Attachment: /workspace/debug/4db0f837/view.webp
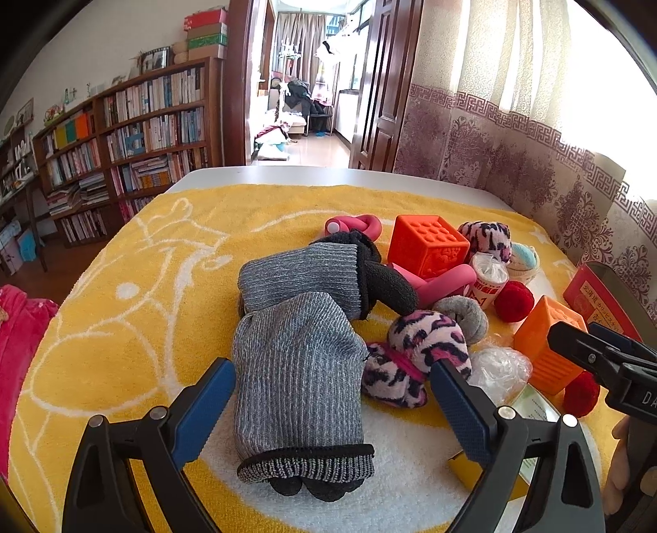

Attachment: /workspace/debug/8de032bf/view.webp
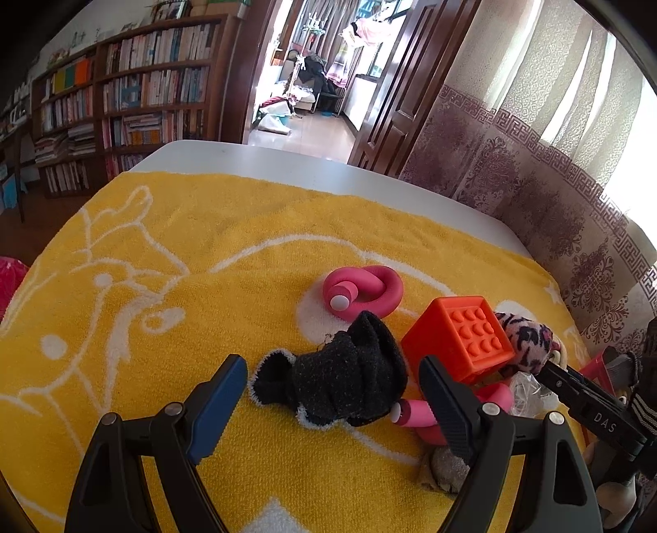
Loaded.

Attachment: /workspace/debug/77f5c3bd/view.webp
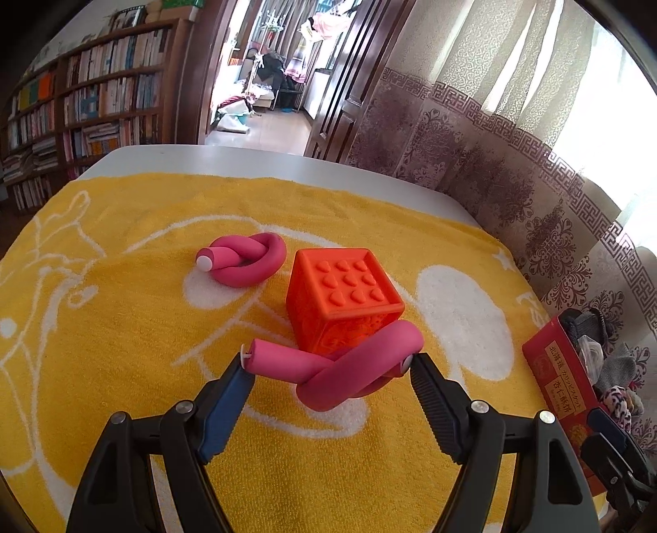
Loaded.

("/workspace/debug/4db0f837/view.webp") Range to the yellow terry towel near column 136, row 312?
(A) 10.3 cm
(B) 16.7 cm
(B) 16.7 cm

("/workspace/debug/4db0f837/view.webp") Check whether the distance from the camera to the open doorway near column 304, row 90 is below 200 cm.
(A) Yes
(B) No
(B) No

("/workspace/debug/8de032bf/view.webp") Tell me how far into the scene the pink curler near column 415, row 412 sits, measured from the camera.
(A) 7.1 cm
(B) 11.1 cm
(B) 11.1 cm

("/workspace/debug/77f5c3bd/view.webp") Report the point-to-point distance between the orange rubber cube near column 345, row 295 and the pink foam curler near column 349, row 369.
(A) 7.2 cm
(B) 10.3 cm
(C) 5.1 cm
(C) 5.1 cm

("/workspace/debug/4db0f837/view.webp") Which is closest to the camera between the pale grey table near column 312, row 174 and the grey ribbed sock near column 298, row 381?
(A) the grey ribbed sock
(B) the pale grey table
(A) the grey ribbed sock

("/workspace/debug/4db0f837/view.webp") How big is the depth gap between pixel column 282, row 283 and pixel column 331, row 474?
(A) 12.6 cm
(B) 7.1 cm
(B) 7.1 cm

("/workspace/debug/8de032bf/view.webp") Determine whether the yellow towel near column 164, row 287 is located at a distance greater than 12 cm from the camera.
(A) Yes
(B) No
(A) Yes

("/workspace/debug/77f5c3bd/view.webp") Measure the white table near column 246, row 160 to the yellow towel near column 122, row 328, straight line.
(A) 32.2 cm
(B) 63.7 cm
(A) 32.2 cm

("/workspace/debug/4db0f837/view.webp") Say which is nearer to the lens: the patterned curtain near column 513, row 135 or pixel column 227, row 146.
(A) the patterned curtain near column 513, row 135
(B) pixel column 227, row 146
(A) the patterned curtain near column 513, row 135

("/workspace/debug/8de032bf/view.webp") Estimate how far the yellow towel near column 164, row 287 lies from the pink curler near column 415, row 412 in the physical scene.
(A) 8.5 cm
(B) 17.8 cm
(B) 17.8 cm

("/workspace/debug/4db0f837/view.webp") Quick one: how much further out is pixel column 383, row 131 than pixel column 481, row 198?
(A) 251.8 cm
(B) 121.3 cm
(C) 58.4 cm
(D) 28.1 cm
(C) 58.4 cm

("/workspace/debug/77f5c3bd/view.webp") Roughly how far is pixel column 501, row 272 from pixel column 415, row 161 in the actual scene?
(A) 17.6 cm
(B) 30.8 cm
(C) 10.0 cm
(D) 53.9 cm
(B) 30.8 cm

